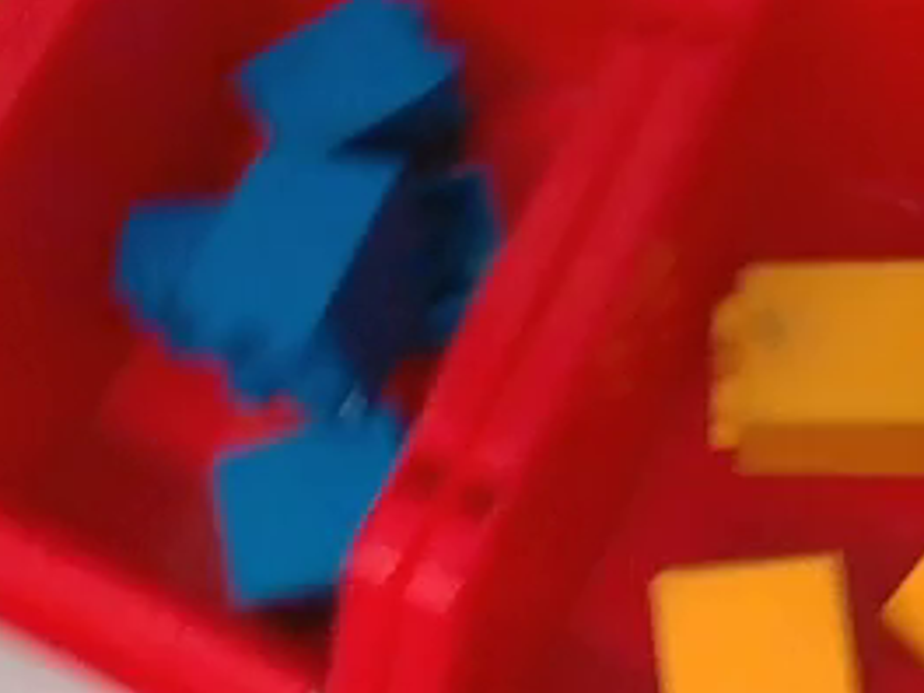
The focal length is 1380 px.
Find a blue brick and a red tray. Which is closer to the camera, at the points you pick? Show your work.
Blue brick: pixel (292, 498), depth ≈ 26.9 cm
Red tray: pixel (726, 64), depth ≈ 22.6 cm
Depths: 22.6 < 26.9
Closer to the camera: red tray
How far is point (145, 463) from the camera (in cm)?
31.5
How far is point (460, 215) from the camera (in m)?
0.289
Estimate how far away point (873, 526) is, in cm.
27.0
